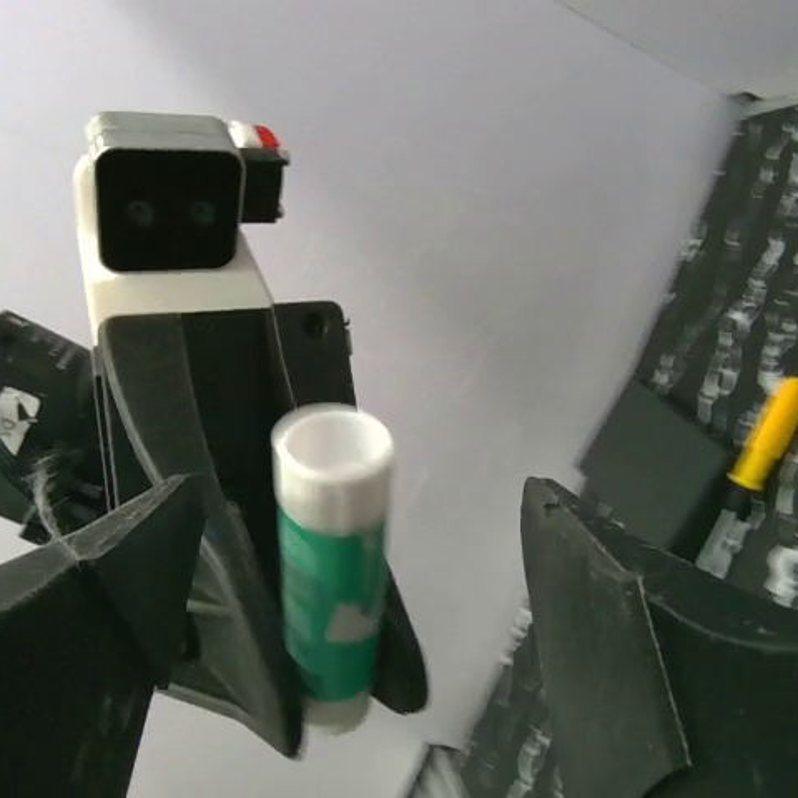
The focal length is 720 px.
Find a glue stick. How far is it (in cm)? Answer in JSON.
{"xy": [333, 444], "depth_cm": 12.4}
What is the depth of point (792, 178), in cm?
57.5
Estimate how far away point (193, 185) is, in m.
0.21
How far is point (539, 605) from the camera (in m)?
0.13
